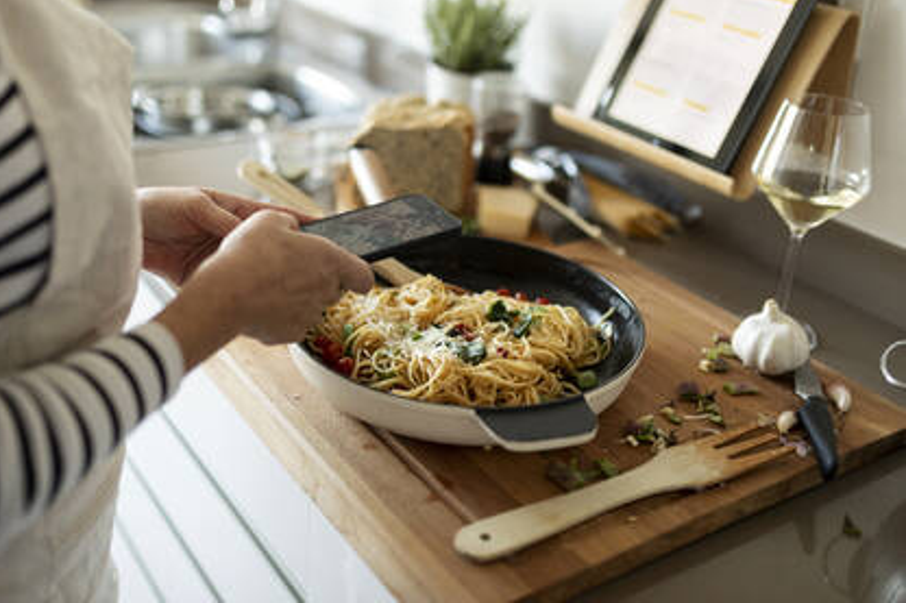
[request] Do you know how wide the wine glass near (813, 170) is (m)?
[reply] 0.10m
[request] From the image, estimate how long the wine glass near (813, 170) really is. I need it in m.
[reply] 0.19m
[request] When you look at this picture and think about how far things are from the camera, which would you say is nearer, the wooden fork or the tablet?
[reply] The wooden fork
